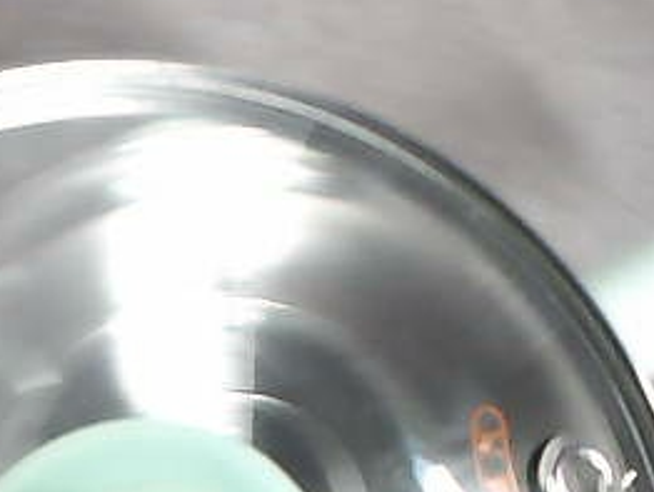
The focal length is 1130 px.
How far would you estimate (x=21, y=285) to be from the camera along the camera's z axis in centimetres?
17.1

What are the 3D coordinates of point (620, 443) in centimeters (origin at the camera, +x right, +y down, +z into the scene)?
(4.1, 2.8, 16.4)

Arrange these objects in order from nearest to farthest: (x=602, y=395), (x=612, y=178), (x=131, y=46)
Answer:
(x=602, y=395)
(x=131, y=46)
(x=612, y=178)

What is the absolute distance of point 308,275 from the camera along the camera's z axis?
0.172 meters

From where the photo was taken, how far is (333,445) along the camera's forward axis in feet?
0.569

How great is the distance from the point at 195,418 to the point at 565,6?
28.7cm

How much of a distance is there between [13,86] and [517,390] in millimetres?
84

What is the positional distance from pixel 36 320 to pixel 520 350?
73 mm

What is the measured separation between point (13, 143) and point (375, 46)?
0.837 feet

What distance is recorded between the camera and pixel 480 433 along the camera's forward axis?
0.168 metres

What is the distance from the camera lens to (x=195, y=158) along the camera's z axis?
169 millimetres

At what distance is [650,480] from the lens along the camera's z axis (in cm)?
16.3

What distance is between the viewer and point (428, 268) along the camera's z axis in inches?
6.70

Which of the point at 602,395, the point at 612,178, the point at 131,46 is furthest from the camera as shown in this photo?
the point at 612,178

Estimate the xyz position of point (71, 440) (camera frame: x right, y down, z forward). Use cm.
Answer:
(-2.8, 2.1, 11.9)

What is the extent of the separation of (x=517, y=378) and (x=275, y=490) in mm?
59

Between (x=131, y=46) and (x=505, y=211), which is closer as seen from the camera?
(x=505, y=211)

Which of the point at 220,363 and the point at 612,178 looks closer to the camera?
the point at 220,363

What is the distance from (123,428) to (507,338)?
0.068m

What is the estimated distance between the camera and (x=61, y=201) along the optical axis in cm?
16.7

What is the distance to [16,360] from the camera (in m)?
0.176

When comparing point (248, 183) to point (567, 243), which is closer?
point (248, 183)

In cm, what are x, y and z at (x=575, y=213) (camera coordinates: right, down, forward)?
(8.3, -1.0, 40.4)
